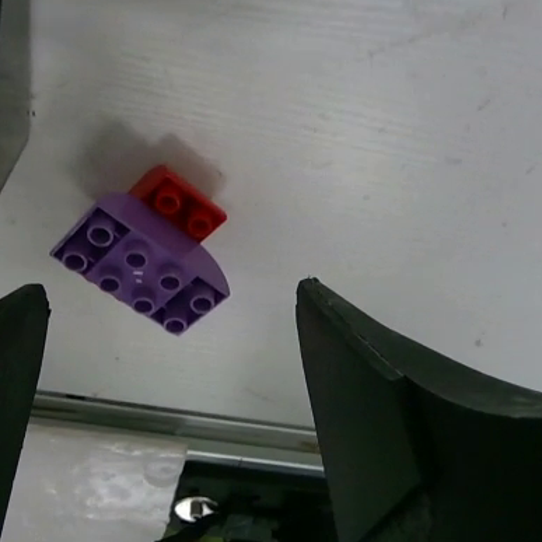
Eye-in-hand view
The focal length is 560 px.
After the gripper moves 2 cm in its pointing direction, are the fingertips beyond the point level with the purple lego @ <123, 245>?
Nope

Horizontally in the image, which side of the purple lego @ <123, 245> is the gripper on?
right

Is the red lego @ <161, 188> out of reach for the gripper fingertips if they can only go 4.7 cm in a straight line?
Yep

